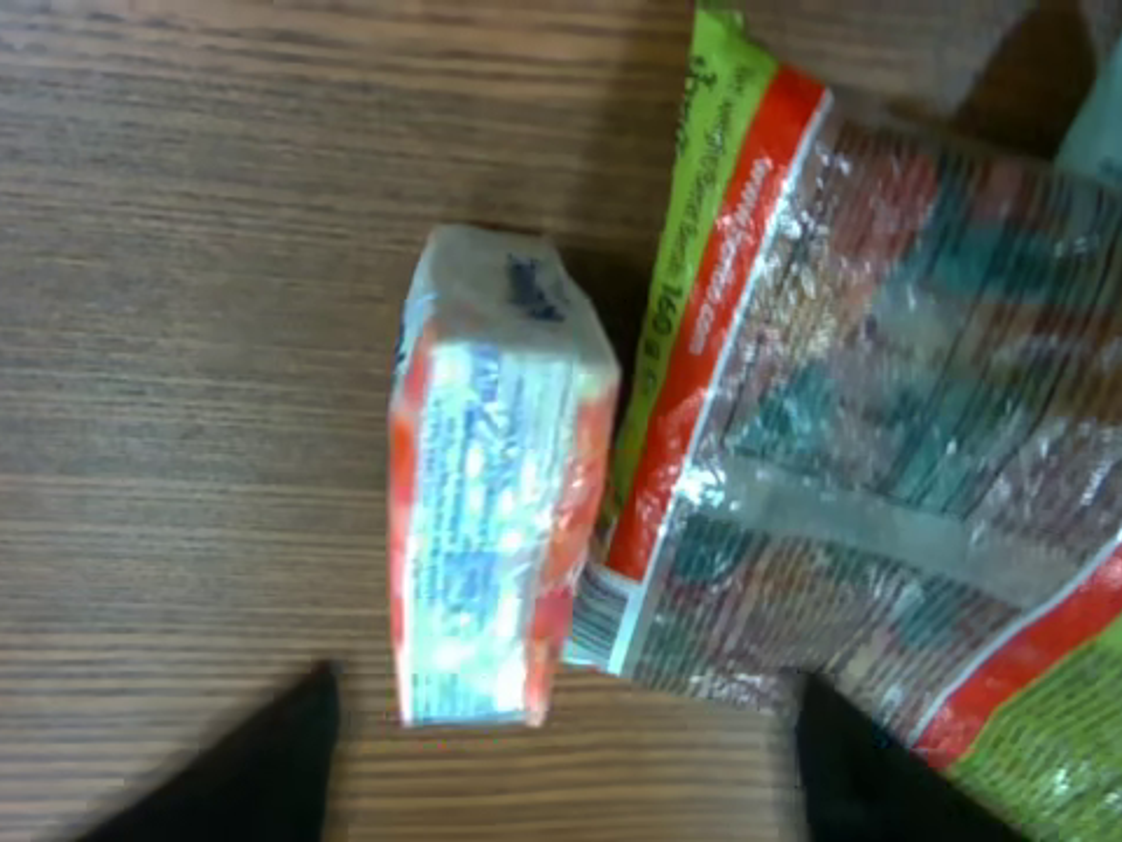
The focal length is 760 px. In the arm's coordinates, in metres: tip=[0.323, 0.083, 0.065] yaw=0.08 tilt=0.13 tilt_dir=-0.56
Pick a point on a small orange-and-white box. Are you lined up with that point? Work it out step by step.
Small orange-and-white box: at (499, 536)
Where the gripper would land: (549, 577)
Offset right in the image ≈ -0.006 m
Offset up in the image ≈ 0.009 m
Image right, in the arm's axes = (cos(yaw), sin(yaw)) = (cos(0.08), sin(0.08)) = (0.997, 0.080)
Image up, in the arm's axes = (-sin(yaw), cos(yaw)) = (-0.080, 0.997)
Move = offset right × image right + offset up × image up = -0.006 × (0.997, 0.080) + 0.009 × (-0.080, 0.997) = (-0.007, 0.008) m
Target = tip + move = (0.323, 0.083) + (-0.007, 0.008) = (0.316, 0.091) m
Distance to move = √((-0.007)² + 0.008²) = 0.011 m
Lined up (within 0.02 m)? 0.011 < 0.02, so yes
